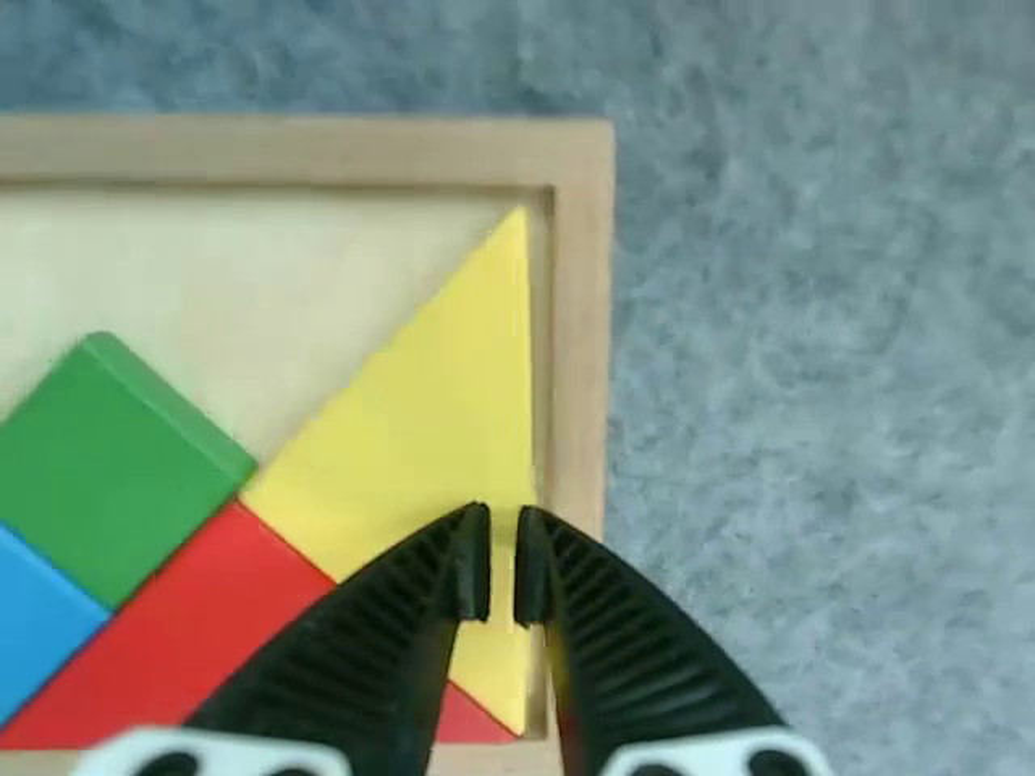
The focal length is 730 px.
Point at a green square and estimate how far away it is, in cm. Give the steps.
Pixel: (117, 468)
Edges: (25, 400), (184, 540)
Size in the image = √((184 - 25)² + (540 - 400)²) = 212 px
Real size ≈ 3.5 cm
Distance from the camera = focal length × real size / size in the image = 730 × 3.5 / 212 = 12.1 cm
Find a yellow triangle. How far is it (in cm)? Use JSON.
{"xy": [426, 435], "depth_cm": 12.9}
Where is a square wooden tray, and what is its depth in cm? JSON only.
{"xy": [188, 230], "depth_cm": 12.6}
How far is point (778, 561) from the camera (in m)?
0.140
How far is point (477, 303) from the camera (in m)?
0.125
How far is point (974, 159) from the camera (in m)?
0.126
